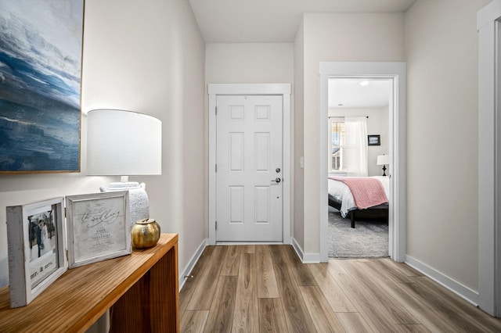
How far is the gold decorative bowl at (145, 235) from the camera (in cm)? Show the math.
Endpoints: (145, 218), (145, 249)
True span ≈ 12.9 cm
Span in the image = 249 - 218 = 31 px
Focal length ≈ 230 px
Depth = focal length · true span / span in the image = 230 · 12.9 / 31 = 95.7 cm
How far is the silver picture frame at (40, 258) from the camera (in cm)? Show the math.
Endpoints: (21, 204), (26, 305)
True span ≈ 25.7 cm
Span in the image = √((26 - 21)² + (305 - 204)²) = 101 px
Depth = focal length · true span / span in the image = 230 · 25.7 / 101 = 58.5 cm
